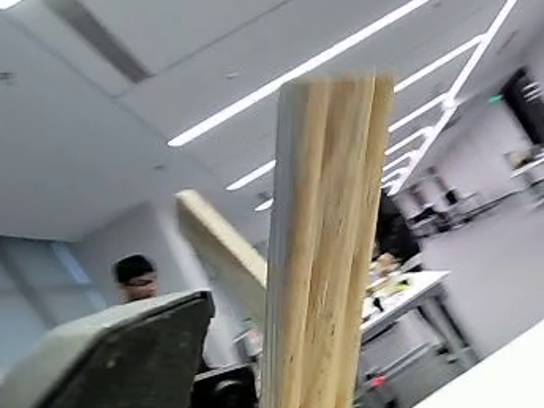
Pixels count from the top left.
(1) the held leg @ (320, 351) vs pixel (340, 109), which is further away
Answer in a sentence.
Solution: Comparing how far the held leg @ (320, 351) and pixel (340, 109) are from the camera, the farther is the held leg @ (320, 351).
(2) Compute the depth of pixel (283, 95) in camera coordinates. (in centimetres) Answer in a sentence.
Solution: The distance between the lens and pixel (283, 95) is 17.2 centimetres.
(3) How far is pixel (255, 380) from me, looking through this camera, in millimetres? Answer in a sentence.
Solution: In camera coordinates, pixel (255, 380) has a depth of 279 millimetres.
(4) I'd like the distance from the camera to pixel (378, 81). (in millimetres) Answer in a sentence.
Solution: The depth of pixel (378, 81) is 171 millimetres.
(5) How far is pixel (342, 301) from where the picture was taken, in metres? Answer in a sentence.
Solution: The estimated depth of pixel (342, 301) from the camera is 0.189 metres.
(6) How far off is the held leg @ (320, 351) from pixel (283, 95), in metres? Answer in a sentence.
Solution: Pixel (283, 95) and the held leg @ (320, 351) sit about 0.100 metres from each other.
